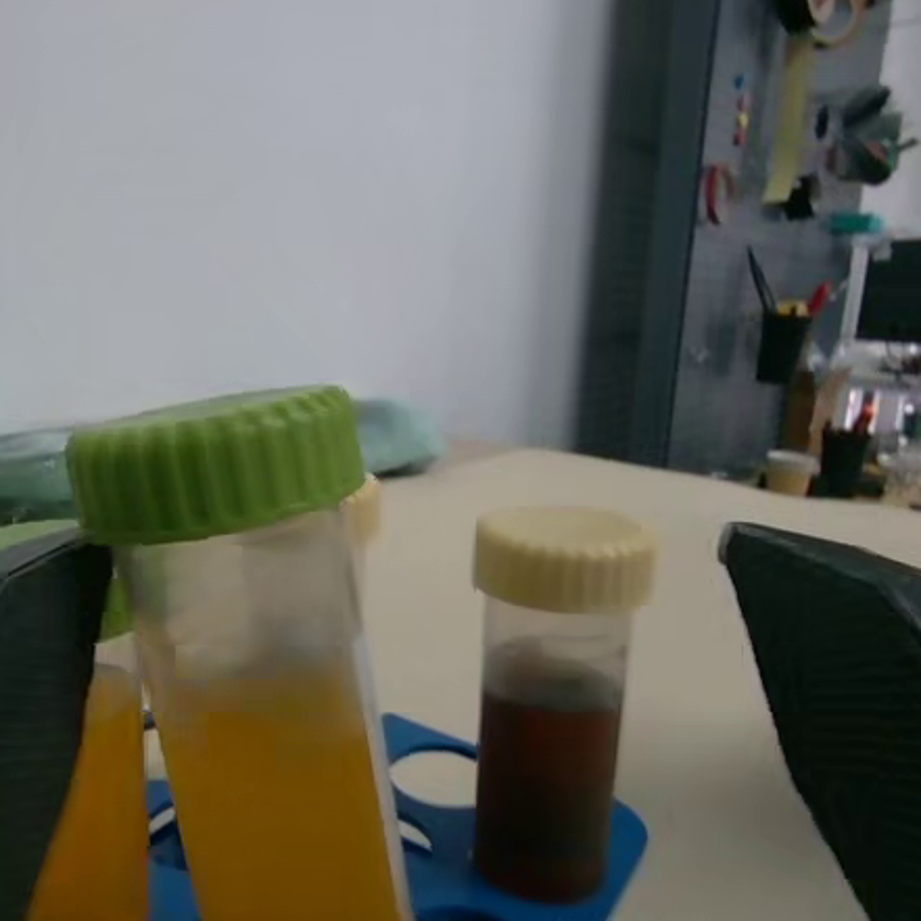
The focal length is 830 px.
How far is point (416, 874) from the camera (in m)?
0.170
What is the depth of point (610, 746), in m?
0.162
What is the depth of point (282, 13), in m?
0.779
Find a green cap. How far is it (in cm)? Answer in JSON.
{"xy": [239, 462], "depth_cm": 8.0}
